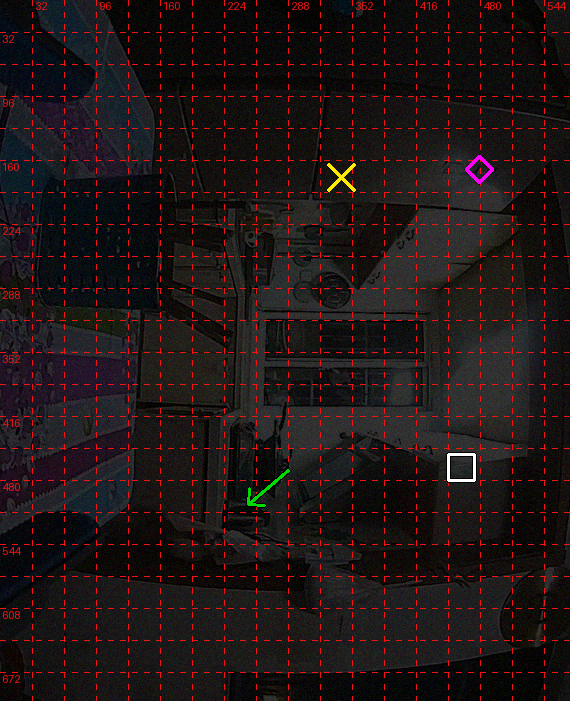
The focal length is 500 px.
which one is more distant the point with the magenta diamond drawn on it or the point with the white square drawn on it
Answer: point with the white square drawn on it
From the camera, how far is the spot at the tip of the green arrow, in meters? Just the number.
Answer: 2.22
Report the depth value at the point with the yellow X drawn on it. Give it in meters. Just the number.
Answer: 1.44
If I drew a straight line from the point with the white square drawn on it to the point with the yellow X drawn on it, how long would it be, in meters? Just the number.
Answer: 1.25
